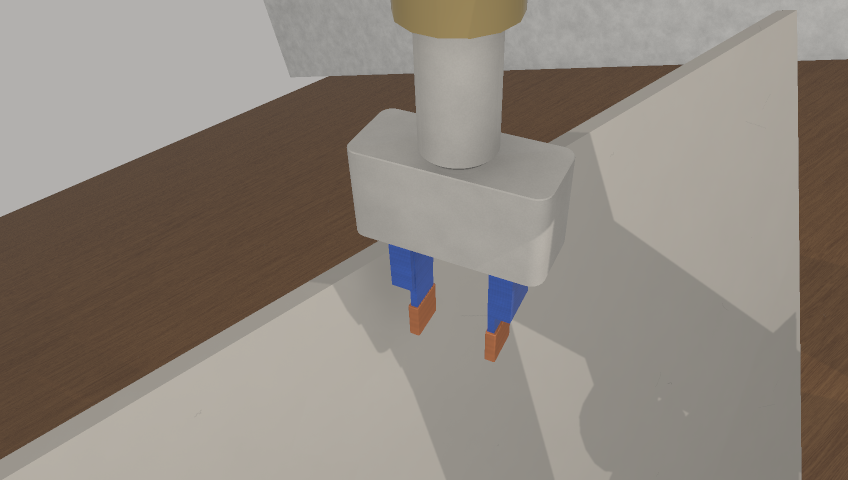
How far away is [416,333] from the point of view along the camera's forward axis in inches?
18.30

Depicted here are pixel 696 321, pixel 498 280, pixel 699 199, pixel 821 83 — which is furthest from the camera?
pixel 821 83

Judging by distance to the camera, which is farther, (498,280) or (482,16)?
(498,280)

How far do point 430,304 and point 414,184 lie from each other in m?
0.126

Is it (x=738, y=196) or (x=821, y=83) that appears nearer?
(x=738, y=196)

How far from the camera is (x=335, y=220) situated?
8.615 ft

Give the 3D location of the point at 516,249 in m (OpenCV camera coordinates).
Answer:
(0.048, 0.005, 0.361)

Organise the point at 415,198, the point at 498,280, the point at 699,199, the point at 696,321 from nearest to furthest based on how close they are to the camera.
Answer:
the point at 415,198 < the point at 498,280 < the point at 699,199 < the point at 696,321

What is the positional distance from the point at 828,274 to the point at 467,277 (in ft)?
4.695

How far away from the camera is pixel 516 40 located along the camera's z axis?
3.666 m

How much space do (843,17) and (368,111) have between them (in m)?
2.219

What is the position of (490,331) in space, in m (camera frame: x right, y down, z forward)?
(0.041, 0.057, 0.431)

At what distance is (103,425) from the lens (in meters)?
0.385

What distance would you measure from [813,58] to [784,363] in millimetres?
2379

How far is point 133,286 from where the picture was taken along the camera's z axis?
2572 mm

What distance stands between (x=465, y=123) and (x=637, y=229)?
0.348 meters

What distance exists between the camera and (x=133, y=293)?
251.8 centimetres

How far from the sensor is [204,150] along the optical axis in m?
3.956

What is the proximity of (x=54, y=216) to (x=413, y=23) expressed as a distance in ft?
12.445

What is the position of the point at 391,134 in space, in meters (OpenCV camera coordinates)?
(-0.018, -0.058, 0.384)

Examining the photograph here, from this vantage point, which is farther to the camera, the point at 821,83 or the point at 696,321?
the point at 821,83

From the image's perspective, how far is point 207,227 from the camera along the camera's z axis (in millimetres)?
2900

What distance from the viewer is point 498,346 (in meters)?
0.444
